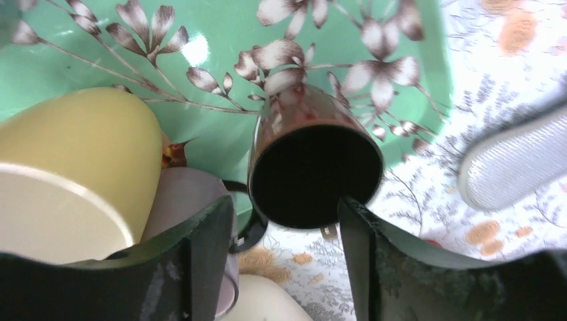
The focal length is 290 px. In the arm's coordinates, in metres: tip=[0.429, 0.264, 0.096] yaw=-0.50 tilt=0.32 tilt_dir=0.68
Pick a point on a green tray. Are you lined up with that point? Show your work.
Green tray: pixel (101, 60)
Where the gripper would land: (281, 179)
Error right in the image ~ -0.104 m
Error up in the image ~ 0.055 m
Image right, in the arm's axes = (cos(yaw), sin(yaw)) = (cos(-0.50), sin(-0.50)) = (0.878, -0.479)
Image up, in the arm's axes = (-sin(yaw), cos(yaw)) = (0.479, 0.878)
Move = error right * image right + error up * image up = -0.104 * (0.878, -0.479) + 0.055 * (0.479, 0.878) = (-0.065, 0.098) m
Target = tip + move = (0.429, 0.264) + (-0.065, 0.098) = (0.364, 0.362) m
Distance to move = sqrt((-0.065)**2 + 0.098**2) = 0.118 m
Lined up (within 0.02 m)? 0.118 >= 0.02, so no
